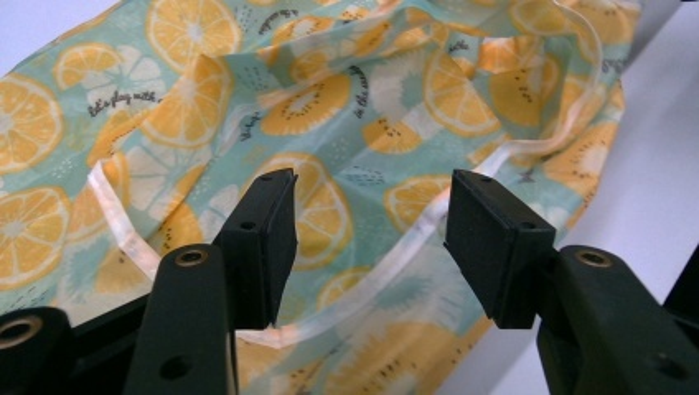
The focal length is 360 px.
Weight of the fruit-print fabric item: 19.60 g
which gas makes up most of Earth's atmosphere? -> Nitrogen
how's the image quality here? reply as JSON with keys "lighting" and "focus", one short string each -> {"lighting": "dim and a bit uneven", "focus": "slightly soft"}
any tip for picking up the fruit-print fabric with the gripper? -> Pinch a raised fold between the jaws and lift slowly so the loose cord doesn't snag.
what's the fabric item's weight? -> 19.60 g
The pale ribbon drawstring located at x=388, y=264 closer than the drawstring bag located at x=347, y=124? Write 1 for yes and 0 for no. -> 1
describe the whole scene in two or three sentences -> A teal fabric item printed with yellow-orange citrus and kiwi slices lies crumpled on a pale surface. A pale ribbon-like cord loops across it. Two black gripper jaws reach in from the bottom of the frame, open above the fabric.
